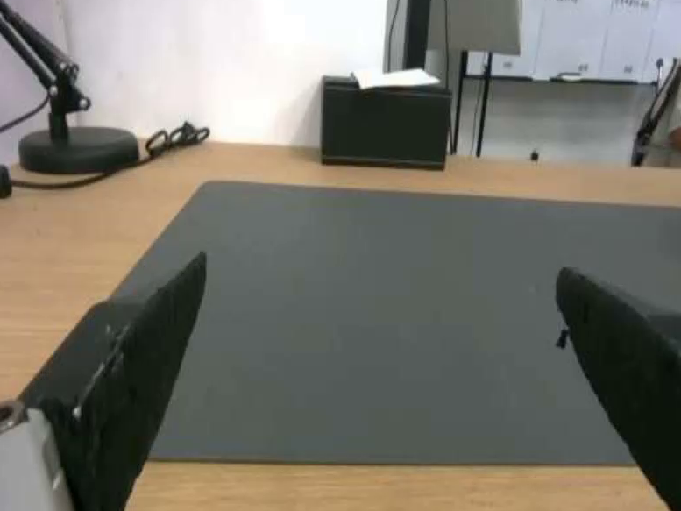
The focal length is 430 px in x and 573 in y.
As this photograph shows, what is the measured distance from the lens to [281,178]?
61.9 cm

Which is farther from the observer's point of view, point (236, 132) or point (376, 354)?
point (236, 132)

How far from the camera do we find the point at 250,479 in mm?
200

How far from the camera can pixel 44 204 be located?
47.7 cm

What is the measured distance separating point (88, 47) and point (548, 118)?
3.127 metres

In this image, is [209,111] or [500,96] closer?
[209,111]

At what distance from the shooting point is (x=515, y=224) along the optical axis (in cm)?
48.9

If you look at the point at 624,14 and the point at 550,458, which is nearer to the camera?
the point at 550,458

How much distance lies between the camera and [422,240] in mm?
438

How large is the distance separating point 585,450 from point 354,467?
0.125 m

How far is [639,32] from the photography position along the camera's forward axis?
9.264ft

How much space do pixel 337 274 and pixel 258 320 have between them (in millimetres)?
87

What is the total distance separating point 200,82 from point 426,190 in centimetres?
44.2

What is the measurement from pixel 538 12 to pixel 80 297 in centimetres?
307.3

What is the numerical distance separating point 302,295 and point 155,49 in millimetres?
591

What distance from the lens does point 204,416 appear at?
0.230m

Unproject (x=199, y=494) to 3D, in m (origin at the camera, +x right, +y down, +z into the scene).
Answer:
(-0.065, 0.083, 0.194)

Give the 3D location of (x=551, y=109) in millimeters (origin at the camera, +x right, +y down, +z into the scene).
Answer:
(1555, -804, 3108)

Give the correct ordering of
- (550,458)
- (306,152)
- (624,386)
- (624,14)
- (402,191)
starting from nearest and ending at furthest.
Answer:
(624,386) → (550,458) → (402,191) → (306,152) → (624,14)

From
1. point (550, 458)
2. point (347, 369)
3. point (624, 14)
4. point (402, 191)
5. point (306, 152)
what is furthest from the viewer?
point (624, 14)

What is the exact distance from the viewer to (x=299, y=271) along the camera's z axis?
37.3cm

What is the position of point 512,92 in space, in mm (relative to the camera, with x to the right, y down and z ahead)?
(1241, -877, 3059)

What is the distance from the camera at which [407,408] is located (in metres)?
0.241
